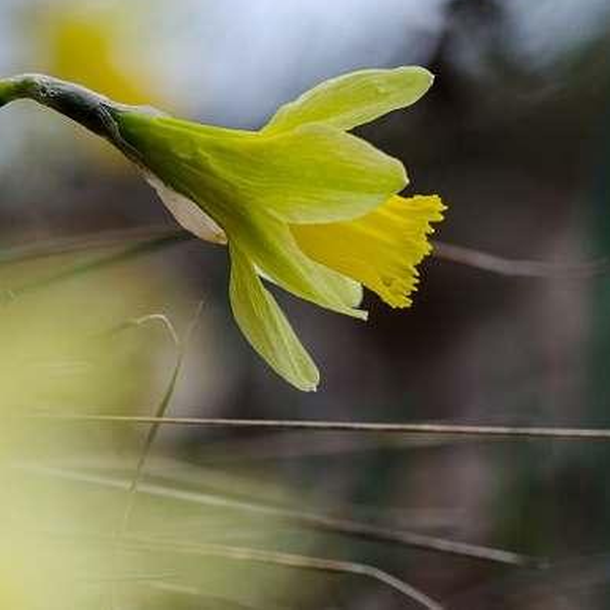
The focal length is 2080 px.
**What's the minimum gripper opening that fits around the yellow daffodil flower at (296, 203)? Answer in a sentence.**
I'd estimate 1.9 in.

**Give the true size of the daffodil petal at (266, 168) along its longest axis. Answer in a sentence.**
It's 1.6 in long.

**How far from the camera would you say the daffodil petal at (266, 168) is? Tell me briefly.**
Somewhere near 11.8 in.

